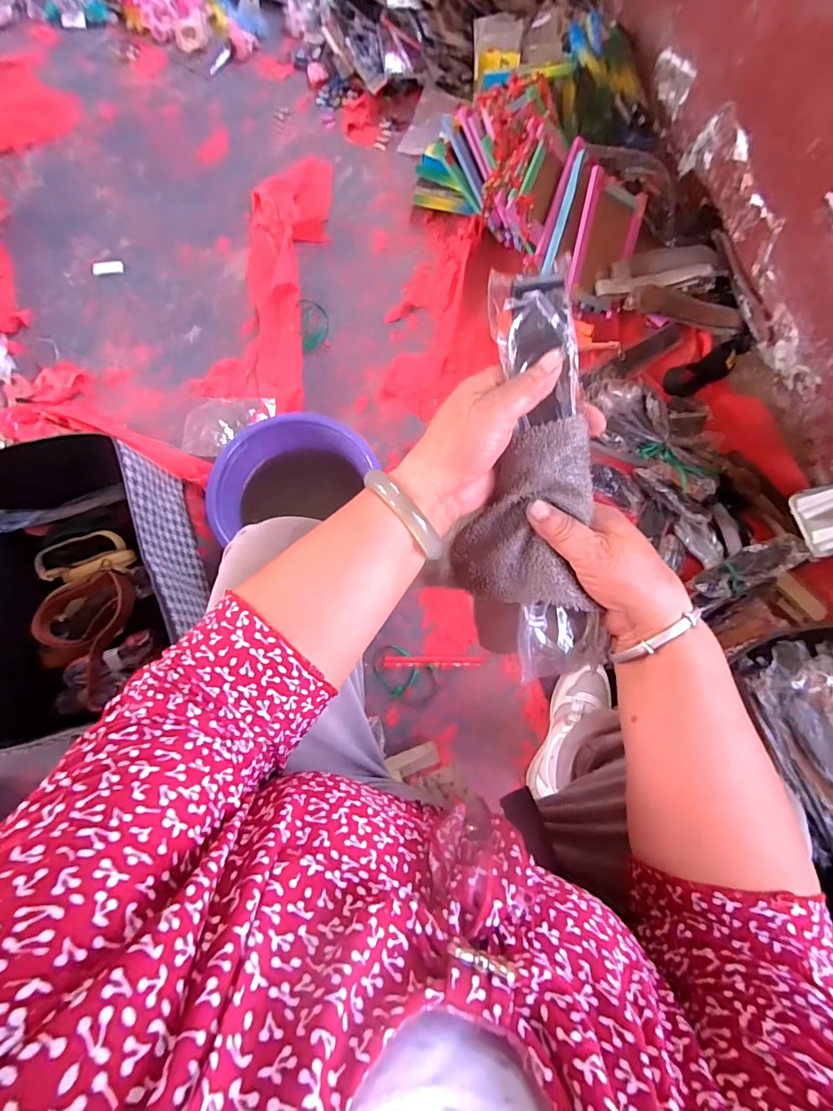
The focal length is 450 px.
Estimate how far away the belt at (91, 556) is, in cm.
79.2
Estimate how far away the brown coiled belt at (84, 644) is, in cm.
74.3
